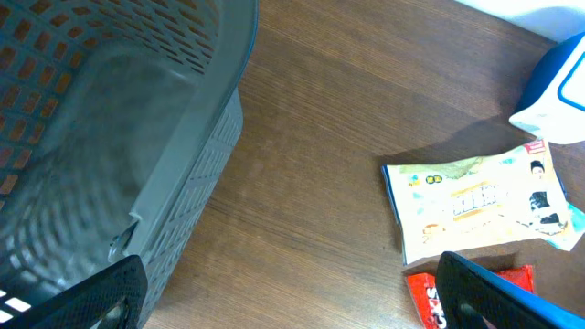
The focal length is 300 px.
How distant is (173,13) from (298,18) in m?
0.22

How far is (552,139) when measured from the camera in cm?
41.2

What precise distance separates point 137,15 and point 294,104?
21.5 centimetres

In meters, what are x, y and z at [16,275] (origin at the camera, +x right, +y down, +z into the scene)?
(-0.367, 0.146, 0.390)

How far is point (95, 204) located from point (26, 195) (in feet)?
0.30

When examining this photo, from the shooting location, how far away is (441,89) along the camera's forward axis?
1.402ft

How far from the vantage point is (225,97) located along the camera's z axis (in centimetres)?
14.3

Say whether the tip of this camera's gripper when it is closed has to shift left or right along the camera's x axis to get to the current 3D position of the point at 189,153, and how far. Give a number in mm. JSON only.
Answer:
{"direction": "left", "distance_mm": 48}

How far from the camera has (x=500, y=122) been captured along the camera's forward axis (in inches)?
16.72

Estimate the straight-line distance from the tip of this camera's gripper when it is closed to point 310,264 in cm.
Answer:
34.0

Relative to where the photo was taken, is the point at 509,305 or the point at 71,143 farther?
the point at 71,143

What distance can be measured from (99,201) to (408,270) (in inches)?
17.14

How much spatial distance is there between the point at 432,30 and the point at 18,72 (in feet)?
1.72

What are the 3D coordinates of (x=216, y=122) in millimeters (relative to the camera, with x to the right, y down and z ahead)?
(-38, -21, 145)

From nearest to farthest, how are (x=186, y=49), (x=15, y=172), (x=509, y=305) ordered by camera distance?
(x=509, y=305), (x=186, y=49), (x=15, y=172)

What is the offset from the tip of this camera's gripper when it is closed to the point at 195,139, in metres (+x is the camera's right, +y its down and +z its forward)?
(-0.046, -0.046, 0.046)

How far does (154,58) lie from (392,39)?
0.34 meters

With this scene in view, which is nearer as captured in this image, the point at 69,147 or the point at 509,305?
the point at 509,305

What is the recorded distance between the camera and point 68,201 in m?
0.40

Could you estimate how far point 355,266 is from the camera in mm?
417

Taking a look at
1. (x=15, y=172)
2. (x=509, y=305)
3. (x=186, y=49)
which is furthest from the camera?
(x=15, y=172)

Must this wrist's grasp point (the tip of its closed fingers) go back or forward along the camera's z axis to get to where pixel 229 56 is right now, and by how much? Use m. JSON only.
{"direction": "forward", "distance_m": 0.047}

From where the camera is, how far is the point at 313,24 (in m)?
0.43

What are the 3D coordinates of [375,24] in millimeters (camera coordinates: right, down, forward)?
(119, -206, 431)

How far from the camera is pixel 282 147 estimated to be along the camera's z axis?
0.42m

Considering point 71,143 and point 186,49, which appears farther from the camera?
point 71,143

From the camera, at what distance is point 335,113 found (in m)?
0.43
